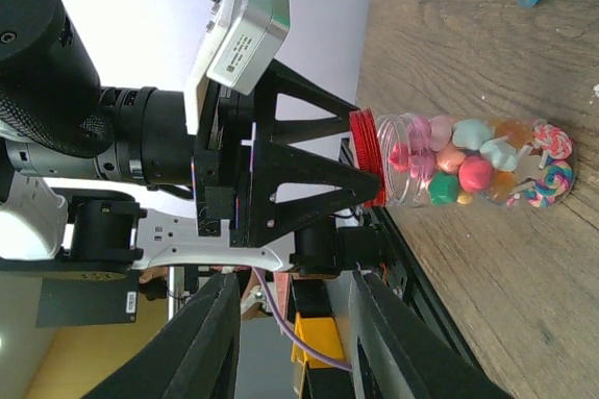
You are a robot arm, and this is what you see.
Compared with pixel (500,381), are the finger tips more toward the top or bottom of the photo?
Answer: top
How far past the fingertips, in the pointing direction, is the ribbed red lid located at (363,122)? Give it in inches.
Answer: 6.2 inches
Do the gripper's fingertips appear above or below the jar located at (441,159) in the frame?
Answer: below
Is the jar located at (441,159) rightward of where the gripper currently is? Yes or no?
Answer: yes
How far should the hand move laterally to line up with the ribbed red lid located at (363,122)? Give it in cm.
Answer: right 4.2 centimeters
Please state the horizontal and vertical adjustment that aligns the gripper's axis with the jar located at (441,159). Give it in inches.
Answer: right 3.7 inches, then down 1.7 inches
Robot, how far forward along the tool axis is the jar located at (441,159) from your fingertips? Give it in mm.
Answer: 158 millimeters
